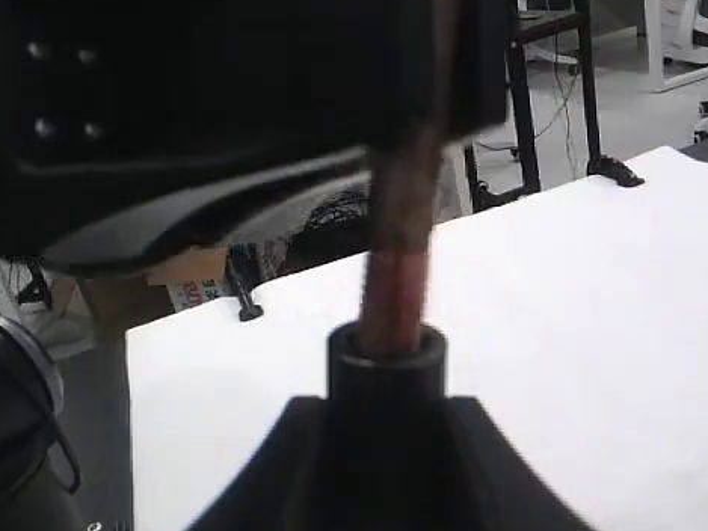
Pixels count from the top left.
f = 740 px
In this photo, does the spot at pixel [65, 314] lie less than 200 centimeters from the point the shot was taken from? nope
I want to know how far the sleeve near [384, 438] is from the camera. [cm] roughly 10.5 centimeters
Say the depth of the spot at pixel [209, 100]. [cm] roughly 11.2 centimeters
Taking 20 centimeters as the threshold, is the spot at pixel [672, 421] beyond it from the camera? yep
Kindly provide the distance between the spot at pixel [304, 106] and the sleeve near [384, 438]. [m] roughly 0.048 meters
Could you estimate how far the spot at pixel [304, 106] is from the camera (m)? roughly 0.103 meters
